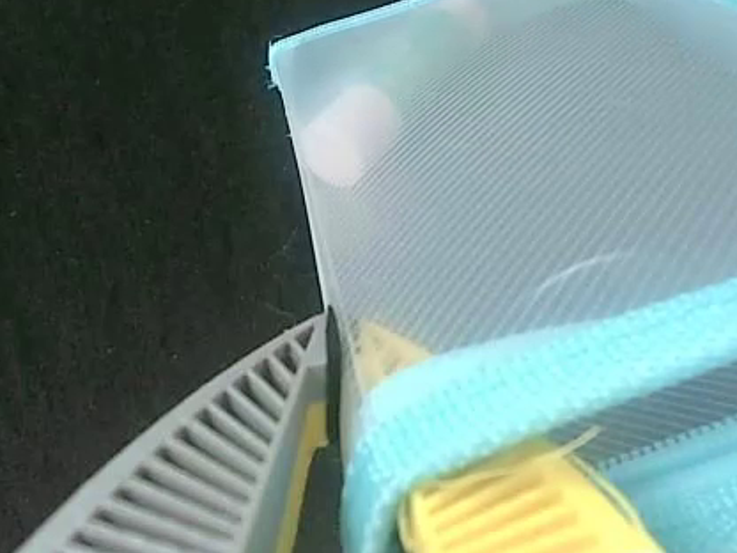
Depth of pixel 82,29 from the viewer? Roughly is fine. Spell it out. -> Twenty-nine centimetres
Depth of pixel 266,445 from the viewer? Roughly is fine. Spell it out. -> Ten centimetres
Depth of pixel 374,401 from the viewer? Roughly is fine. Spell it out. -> Ten centimetres
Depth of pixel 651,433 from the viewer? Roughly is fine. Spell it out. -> Ten centimetres
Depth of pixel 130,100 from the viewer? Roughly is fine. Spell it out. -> Twenty-nine centimetres
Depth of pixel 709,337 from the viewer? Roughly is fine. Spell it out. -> Nine centimetres
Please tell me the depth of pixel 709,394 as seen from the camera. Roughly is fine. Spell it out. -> Ten centimetres
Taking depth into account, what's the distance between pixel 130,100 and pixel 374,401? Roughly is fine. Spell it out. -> Twenty-two centimetres
